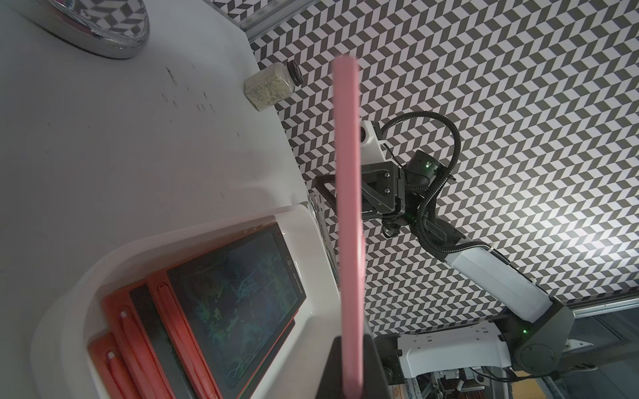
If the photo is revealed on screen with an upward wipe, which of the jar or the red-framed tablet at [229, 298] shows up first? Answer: The red-framed tablet.
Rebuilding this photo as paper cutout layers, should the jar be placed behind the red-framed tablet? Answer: Yes.
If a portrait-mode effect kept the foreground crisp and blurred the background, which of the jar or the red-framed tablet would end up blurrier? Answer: The jar.
